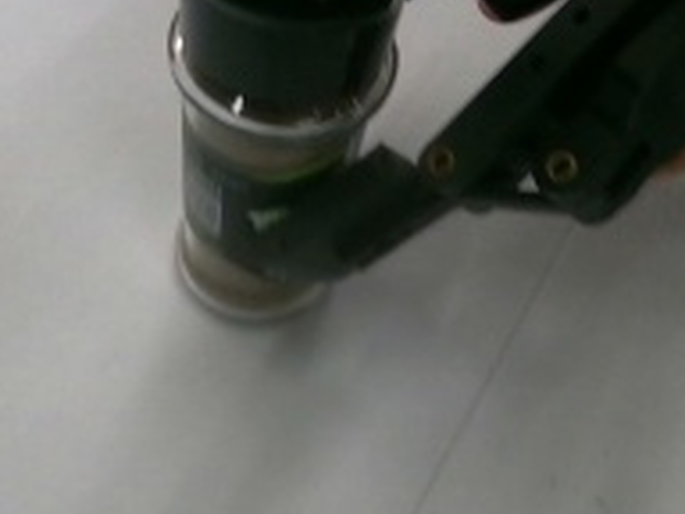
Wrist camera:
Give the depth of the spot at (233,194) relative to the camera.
About 15.2 centimeters.
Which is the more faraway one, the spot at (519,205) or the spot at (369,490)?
The spot at (369,490).
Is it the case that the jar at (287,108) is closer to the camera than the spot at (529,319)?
Yep.
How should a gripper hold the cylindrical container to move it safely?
Grip its sides gently and keep it upright.
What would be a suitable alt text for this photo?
A black gripper reaches around a cylindrical container standing on a pale surface.
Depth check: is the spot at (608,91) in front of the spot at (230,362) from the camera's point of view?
Yep.
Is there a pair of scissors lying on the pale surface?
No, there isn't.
